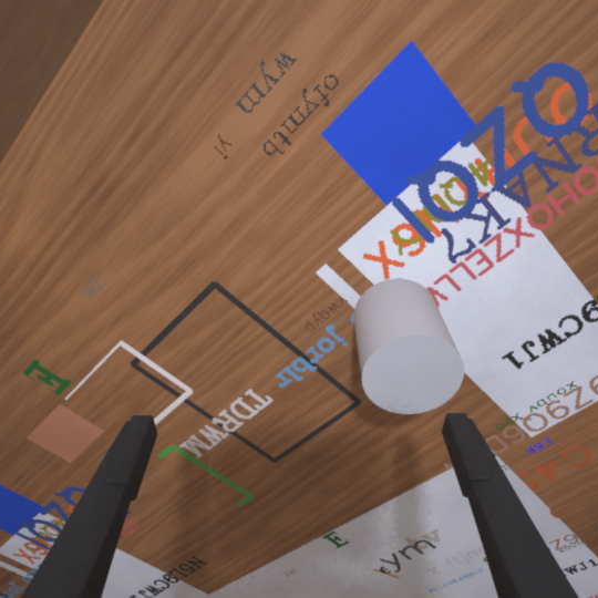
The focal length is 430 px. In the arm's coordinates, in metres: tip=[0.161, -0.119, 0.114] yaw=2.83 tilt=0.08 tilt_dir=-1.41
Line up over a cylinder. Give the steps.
Cylinder: at (405, 348)
Going straight down, the gripper lands at: (306, 305)
Offset right in the picture: about 0.028 m
Offset up in the picture: about 0.007 m, ignoring height (the point only appears below the landing spot because of the viewpoint)
Picture right, in the arm's axes = (cos(yaw), sin(yaw)) = (cos(2.83), sin(2.83)) = (-0.952, 0.307)
Picture up, in the arm's axes = (-sin(yaw), cos(yaw)) = (-0.307, -0.952)
Move = offset right * picture right + offset up * picture up = 0.028 * (-0.952, 0.307) + 0.007 * (-0.307, -0.952) = (-0.029, 0.002) m
Goal = tip + move = (0.161, -0.119) + (-0.029, 0.002) = (0.132, -0.117) m
Length of the move = sqrt((-0.029)^2 + 0.002^2) = 0.029 m
Lined up before the move (within 0.02 m)? 0.029 >= 0.02, so no
